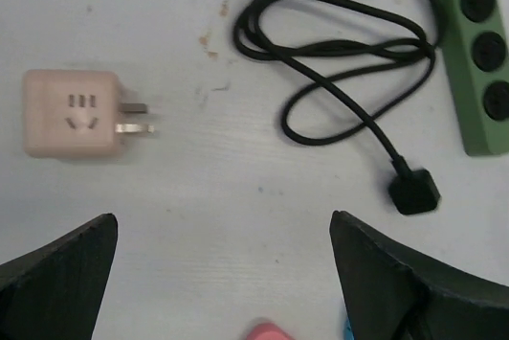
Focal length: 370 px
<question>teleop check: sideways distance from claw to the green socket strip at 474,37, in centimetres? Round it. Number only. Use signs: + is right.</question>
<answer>+21</answer>
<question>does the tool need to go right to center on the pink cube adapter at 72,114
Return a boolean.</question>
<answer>False</answer>
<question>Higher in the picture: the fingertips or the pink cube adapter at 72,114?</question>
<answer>The pink cube adapter at 72,114</answer>
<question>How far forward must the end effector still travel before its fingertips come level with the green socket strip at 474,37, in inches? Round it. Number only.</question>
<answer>8</answer>
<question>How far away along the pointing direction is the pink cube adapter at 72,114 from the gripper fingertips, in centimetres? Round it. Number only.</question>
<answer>10</answer>
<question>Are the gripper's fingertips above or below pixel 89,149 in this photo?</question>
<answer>Below</answer>
